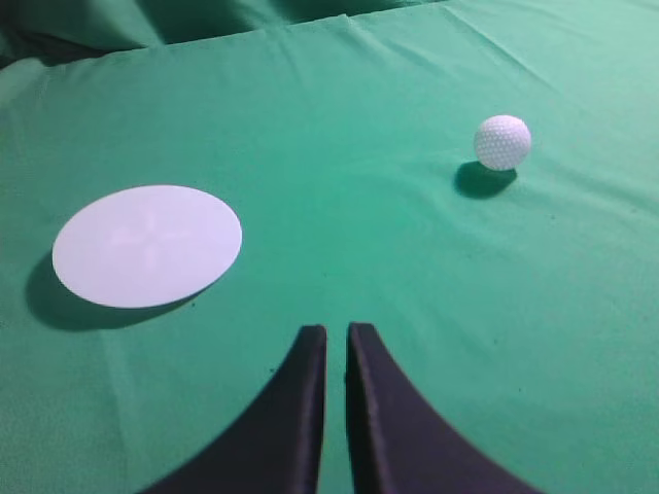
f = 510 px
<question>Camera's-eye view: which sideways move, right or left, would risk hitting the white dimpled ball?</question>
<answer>right</answer>
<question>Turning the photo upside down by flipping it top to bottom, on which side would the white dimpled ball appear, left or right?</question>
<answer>right</answer>
